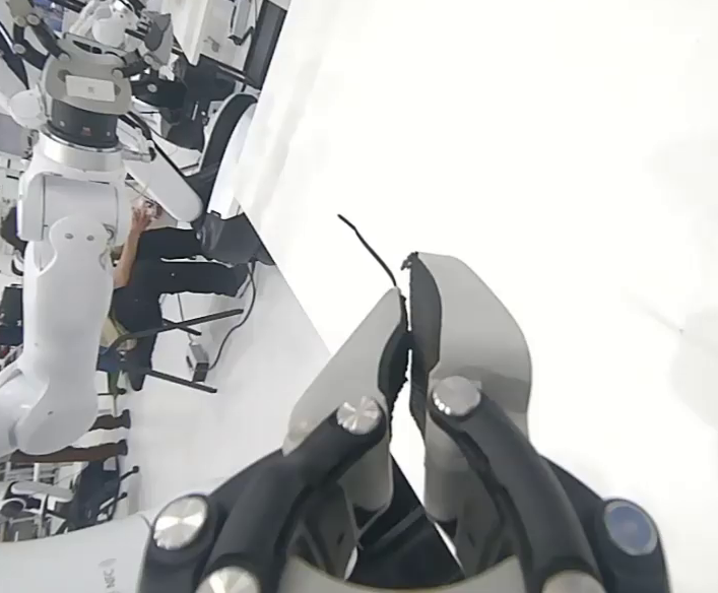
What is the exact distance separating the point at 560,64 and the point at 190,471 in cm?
339.0

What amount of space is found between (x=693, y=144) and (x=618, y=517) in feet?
0.681

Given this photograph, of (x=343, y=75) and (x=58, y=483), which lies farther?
(x=58, y=483)

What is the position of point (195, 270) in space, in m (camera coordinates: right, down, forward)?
(-0.802, -0.139, 2.482)

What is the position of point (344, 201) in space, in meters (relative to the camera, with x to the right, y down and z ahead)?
(-0.006, -0.093, 0.451)

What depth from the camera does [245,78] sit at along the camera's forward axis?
100.82 inches

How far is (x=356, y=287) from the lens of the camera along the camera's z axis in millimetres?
414

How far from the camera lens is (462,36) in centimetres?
33.8

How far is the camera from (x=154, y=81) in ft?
9.865

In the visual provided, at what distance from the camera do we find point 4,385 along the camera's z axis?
648 mm

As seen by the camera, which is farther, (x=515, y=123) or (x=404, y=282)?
(x=404, y=282)

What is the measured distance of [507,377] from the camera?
89 mm

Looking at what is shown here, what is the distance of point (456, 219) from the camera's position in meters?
0.322

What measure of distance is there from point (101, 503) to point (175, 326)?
101.80 inches

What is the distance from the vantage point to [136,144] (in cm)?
56.4

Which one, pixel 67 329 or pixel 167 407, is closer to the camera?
pixel 67 329

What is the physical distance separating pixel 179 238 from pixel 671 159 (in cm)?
237.0
